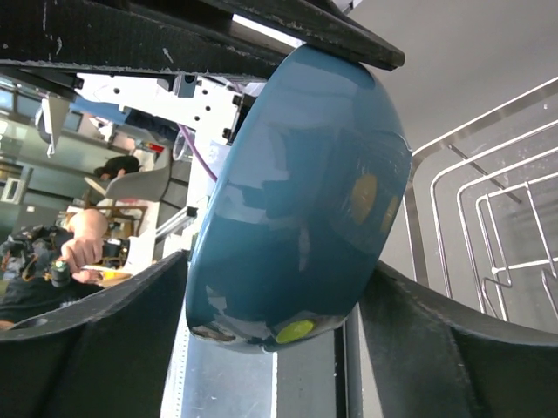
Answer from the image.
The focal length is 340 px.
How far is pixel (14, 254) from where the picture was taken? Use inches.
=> About 36.0 in
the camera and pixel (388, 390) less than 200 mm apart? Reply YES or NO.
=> YES
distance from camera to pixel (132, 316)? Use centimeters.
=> About 9.1 cm
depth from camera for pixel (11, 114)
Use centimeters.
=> About 419.1 cm
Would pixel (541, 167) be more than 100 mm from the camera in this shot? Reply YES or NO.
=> YES
